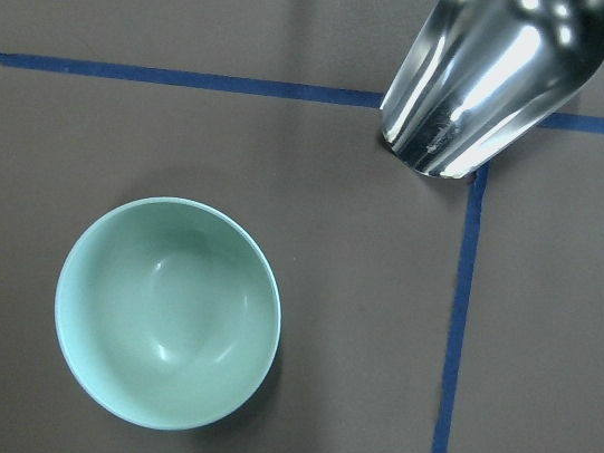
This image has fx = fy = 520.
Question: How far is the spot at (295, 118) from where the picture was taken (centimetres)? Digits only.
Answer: 35.1

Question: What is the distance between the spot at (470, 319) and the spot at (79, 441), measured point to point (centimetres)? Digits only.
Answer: 29.0

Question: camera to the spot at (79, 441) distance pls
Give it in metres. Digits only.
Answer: 0.371

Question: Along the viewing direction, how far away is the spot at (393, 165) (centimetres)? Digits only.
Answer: 34.4

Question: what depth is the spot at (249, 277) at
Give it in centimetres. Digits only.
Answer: 34.5

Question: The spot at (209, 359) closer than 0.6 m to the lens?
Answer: Yep

